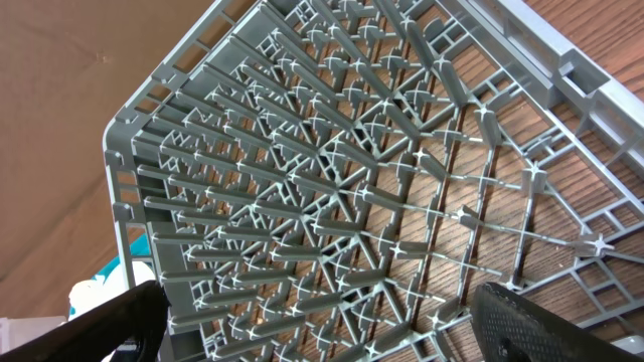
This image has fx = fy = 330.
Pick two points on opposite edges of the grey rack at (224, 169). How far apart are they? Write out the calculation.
Actual size ≈ 56.5 cm
Edge pixels: (109, 180), (622, 180)
Size in pixels = 622 − 109 = 513 px
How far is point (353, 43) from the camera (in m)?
0.356
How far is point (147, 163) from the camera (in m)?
0.522
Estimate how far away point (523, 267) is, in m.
0.264
